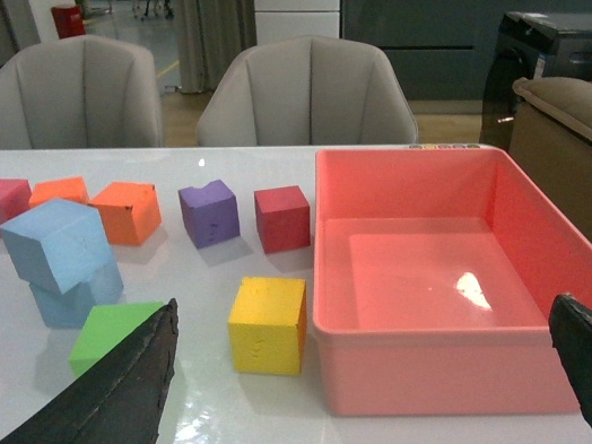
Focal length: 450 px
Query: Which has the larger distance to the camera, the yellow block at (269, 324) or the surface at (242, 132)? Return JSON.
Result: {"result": "surface at (242, 132)"}
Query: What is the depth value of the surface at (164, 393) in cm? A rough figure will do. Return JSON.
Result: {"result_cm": 9}
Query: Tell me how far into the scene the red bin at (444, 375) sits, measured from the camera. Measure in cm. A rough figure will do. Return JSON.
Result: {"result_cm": 33}
